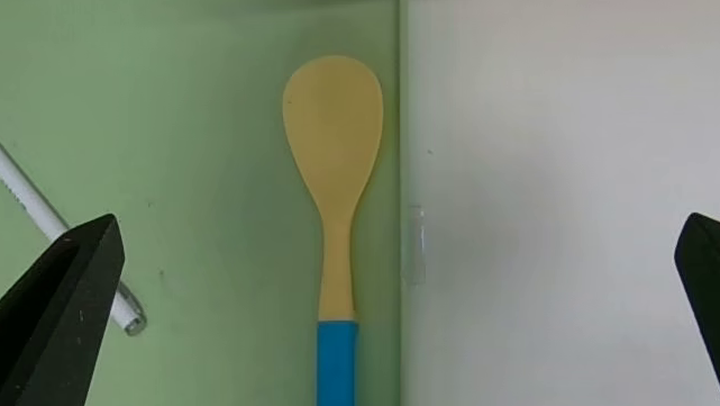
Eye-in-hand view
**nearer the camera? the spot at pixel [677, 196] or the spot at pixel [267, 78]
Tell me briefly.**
The spot at pixel [677, 196], by the look of it.

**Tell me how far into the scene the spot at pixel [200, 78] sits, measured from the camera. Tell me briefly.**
It's roughly 323 mm from the lens.

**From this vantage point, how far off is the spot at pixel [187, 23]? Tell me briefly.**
Somewhere near 330 mm.

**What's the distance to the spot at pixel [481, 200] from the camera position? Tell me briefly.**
286 mm, roughly.

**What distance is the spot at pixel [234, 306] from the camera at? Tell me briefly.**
Approximately 298 mm.

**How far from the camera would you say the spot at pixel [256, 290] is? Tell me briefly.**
Around 297 mm.

